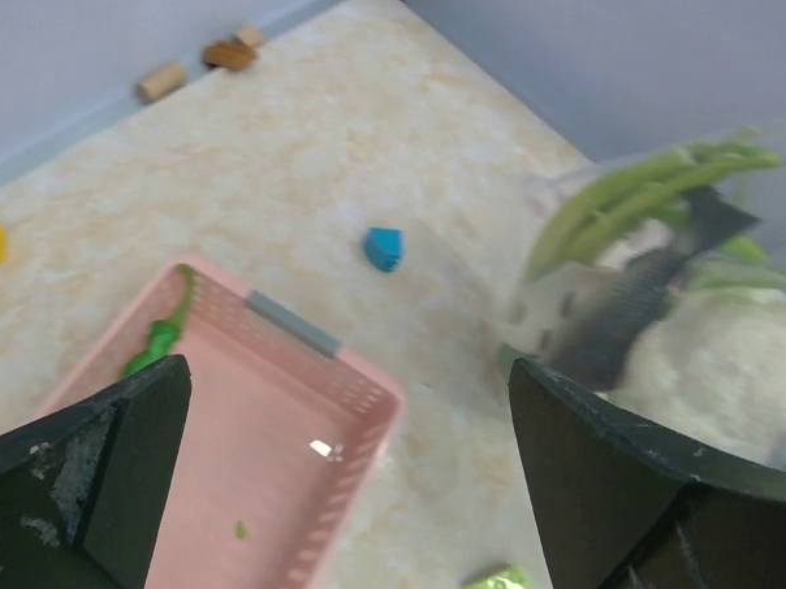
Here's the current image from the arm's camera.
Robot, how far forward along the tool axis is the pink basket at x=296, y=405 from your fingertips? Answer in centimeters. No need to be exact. 16 centimeters
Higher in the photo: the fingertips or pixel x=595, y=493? The fingertips
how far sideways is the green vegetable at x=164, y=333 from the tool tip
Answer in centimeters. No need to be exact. Left by 13 centimeters
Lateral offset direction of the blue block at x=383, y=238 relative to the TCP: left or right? Right
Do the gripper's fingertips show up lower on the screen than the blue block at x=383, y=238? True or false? True
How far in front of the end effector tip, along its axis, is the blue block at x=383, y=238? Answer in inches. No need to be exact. 12 inches
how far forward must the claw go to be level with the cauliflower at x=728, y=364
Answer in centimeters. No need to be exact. 8 centimeters
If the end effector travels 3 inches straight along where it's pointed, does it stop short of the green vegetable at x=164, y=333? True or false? True
